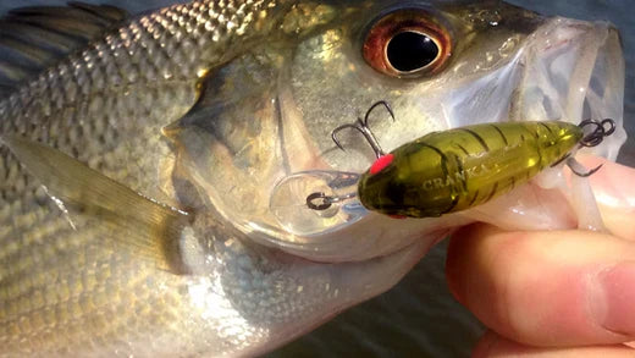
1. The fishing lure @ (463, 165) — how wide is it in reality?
It measures about 1.5 centimetres.
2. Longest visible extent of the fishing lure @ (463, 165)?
Somewhere around 6.0 centimetres.
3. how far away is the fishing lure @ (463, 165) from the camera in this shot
18.8 centimetres from the camera.
